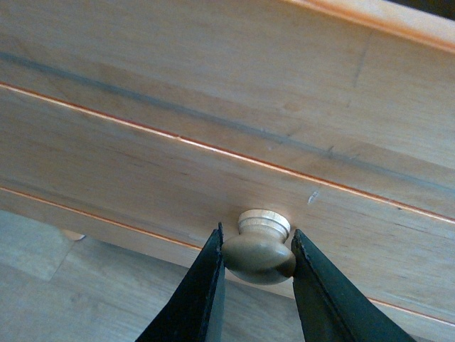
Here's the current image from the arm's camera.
(1) Do you know how wide the pale round drawer knob is?
A: 15.9 centimetres
B: 2.0 centimetres
C: 3.9 centimetres
D: 7.9 centimetres
Solution: B
